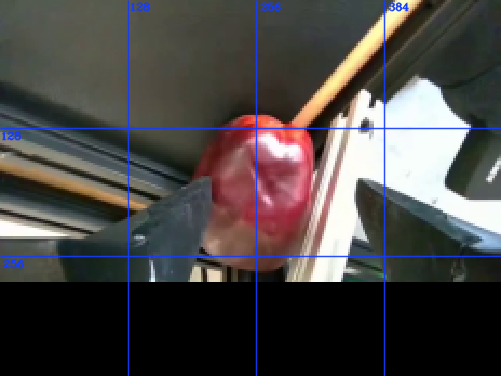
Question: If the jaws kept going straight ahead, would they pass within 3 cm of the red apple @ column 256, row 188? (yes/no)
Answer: yes

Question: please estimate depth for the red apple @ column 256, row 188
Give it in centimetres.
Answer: 12.8 cm

